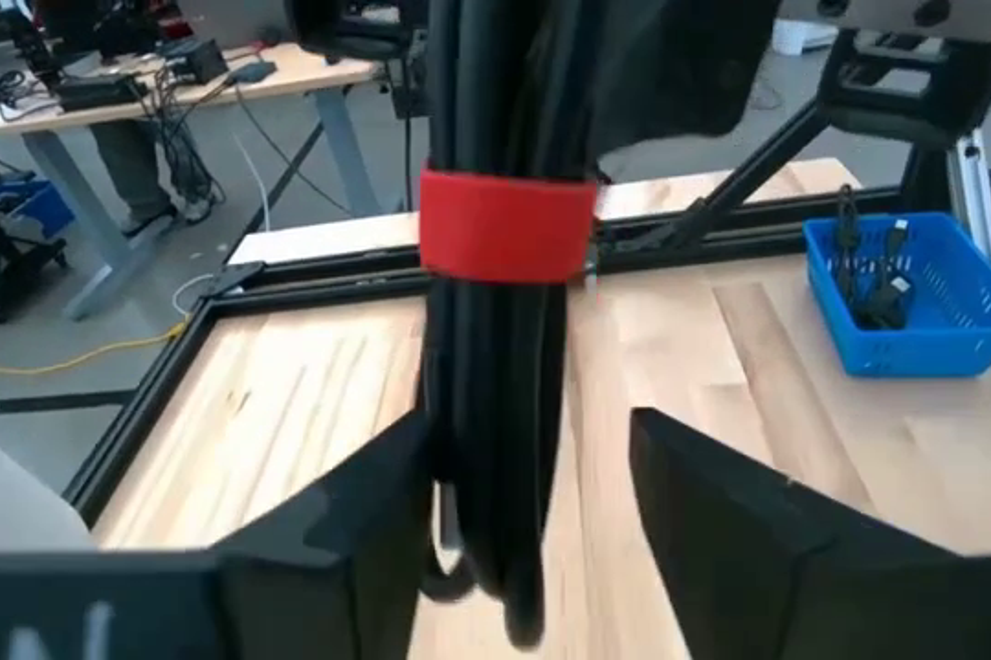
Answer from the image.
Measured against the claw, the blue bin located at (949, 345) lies right.
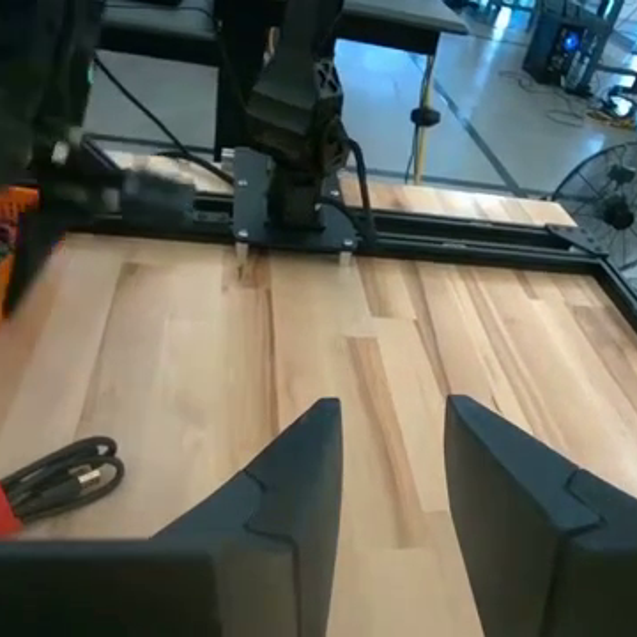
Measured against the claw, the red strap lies left.
